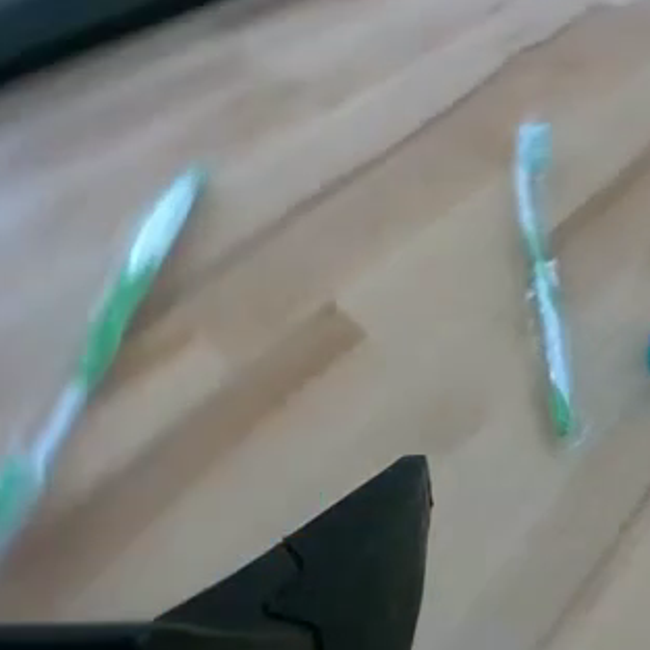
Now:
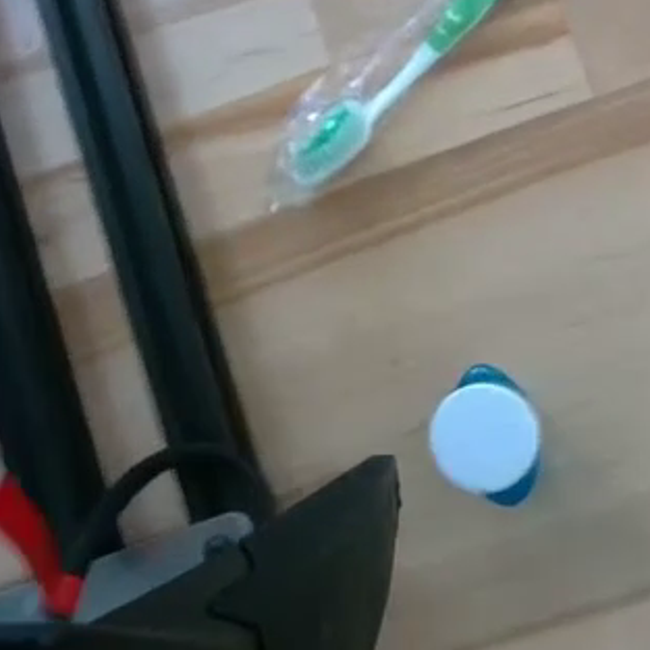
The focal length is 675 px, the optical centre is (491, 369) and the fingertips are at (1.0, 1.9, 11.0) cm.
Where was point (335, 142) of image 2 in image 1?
[10, 493]
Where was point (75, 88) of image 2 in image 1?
out of view
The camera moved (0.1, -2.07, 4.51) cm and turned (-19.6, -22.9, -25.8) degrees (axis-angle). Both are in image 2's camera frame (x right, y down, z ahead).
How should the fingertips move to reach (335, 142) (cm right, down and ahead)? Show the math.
Match in image 1: (10, 493)
Lens distortion: small, but the parallax is too slight for a reliable depth
Depth ≈ 22.1 cm
Right of the camera = (x - centre x) · depth / focal length = (335 - 491) · 22.1 / 675 = -5.1 cm
Down from the camera = (y - centre y) · depth / focal length = (142 - 369) · 22.1 / 675 = -7.4 cm
Offset = (right, down, depth) - fingertips = (-5.1, -7.4, 22.1) - (1.0, 1.9, 11.0) = (-6.1, -9.3, 11.1) cm
If I closed now, would that point be between the fingertips? no
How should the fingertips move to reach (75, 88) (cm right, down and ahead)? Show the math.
Match in image 1: out of view, so can't triangulate
Depth ≈ 22.0 cm
Right of the camera ≈ -13.7 cm
Down from the camera ≈ -9.3 cm
Offset = (right, down, depth) - fingertips = (-13.7, -9.3, 22.0) - (1.0, 1.9, 11.0) = (-14.7, -11.2, 11.0) cm
If I closed now, would that point be between the fingertips? no
